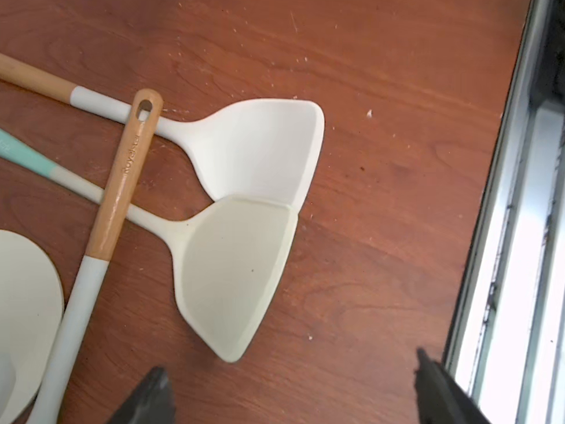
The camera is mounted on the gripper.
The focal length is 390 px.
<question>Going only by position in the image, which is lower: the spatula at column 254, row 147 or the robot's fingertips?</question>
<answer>The robot's fingertips.</answer>
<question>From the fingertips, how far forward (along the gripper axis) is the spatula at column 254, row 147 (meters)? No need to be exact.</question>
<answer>0.21 meters.</answer>
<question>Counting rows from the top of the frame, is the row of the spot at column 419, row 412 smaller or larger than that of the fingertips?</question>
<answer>Larger.</answer>
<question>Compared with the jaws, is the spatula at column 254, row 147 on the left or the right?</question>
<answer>Left.</answer>
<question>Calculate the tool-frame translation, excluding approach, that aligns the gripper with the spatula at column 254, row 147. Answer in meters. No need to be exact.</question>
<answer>Left 0.03 meters, down 0.04 meters.</answer>
